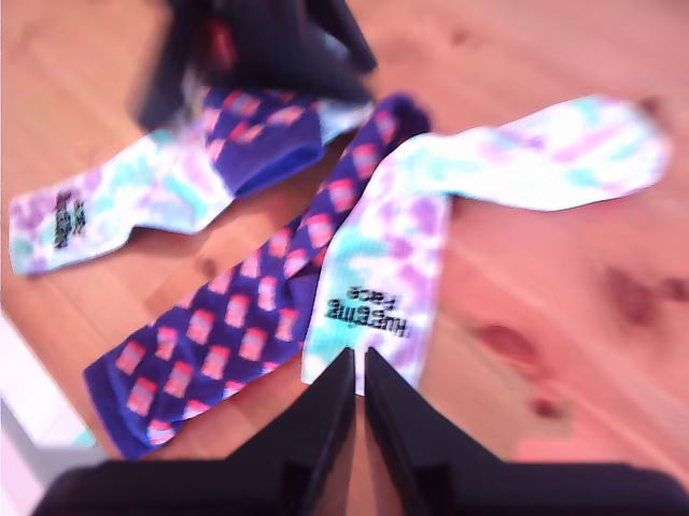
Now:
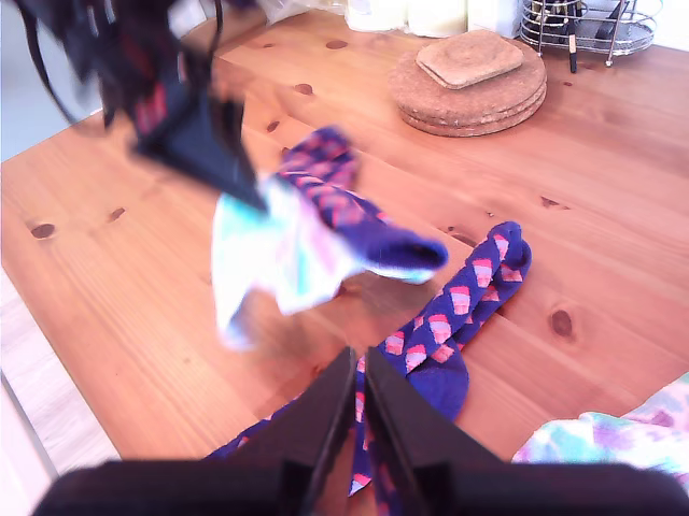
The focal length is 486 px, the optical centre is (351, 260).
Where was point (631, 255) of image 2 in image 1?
[544, 109]
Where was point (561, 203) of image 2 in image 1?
[480, 39]
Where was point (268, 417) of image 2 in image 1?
[154, 311]
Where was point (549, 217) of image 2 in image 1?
[463, 60]
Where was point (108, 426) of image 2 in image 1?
[12, 320]
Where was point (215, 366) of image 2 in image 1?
[104, 257]
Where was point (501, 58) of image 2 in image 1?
out of view
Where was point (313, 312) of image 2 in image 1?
hidden
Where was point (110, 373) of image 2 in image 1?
[7, 267]
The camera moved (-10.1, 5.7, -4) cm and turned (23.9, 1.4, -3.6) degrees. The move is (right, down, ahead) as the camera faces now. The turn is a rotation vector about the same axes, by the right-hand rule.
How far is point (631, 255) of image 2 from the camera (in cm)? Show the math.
In image 1: (544, 109)
Lens distortion: small
Corrected for the turn = (544, 109) rotated by (-23.9, -1.4, 3.6) degrees = (526, 328)
Shift in x = 526 - 631 = -105 px
Pixels from centre = 526 - 351 = 175 px
Depth = (focal length * move right - pixels from centre * move ahead) / shift = (486 * (-10.1) - 175 * (-4)) / (-105) = (-4908.6 - (-700)) / (-105) = -4208.6 / (-105) = 40.1 cm
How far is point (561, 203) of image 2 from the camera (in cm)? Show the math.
In image 1: (480, 39)
Lens distortion: small
Corrected for the turn = (480, 39) rotated by (-23.9, -1.4, 3.6) degrees = (463, 263)
Shift in x = 463 - 561 = -98 px
Pixels from centre = 463 - 351 = 112 px
Depth = (focal length * move right - pixels from centre * move ahead) / shift = (486 * (-10.1) - 112 * (-4)) / (-98) = (-4908.6 - (-448)) / (-98) = -4460.6 / (-98) = 45.5 cm
